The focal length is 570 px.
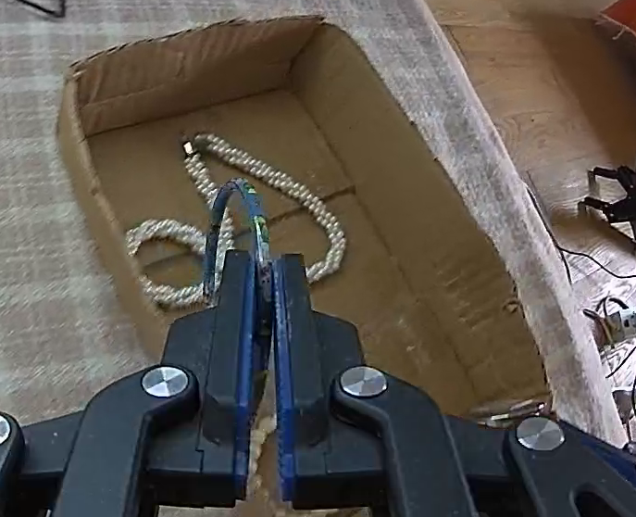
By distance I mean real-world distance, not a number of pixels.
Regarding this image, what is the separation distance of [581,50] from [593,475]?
4.965 feet

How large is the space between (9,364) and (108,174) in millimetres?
109

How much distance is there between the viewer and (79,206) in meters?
0.269

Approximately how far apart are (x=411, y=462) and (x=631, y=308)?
1068 mm

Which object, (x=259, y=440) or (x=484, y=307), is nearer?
(x=259, y=440)

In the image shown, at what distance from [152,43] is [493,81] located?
0.948 metres

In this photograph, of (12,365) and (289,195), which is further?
(289,195)

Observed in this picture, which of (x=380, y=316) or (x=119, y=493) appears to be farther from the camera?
(x=380, y=316)

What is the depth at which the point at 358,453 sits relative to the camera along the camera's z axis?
76mm

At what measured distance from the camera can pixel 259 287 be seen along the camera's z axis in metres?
0.117

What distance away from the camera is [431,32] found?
446mm

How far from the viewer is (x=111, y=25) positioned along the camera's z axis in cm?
31.3

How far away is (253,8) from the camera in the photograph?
0.367 meters

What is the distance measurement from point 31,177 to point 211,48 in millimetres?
116

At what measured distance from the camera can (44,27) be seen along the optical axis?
0.289 m

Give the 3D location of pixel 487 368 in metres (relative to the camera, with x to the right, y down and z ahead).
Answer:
(0.099, 0.067, 0.322)

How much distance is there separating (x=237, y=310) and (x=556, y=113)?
119.5cm

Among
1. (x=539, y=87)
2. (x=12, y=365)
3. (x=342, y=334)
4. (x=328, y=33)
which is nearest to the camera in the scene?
(x=342, y=334)

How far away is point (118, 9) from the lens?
318mm

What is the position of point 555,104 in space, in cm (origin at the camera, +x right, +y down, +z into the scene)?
(52.5, -30.9, 113.7)

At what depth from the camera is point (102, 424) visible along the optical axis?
0.071 metres

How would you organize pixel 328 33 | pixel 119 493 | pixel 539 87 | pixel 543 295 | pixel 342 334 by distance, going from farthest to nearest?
pixel 539 87, pixel 543 295, pixel 328 33, pixel 342 334, pixel 119 493

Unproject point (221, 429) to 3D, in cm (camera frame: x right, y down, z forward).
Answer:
(-1.3, 2.4, 7.7)
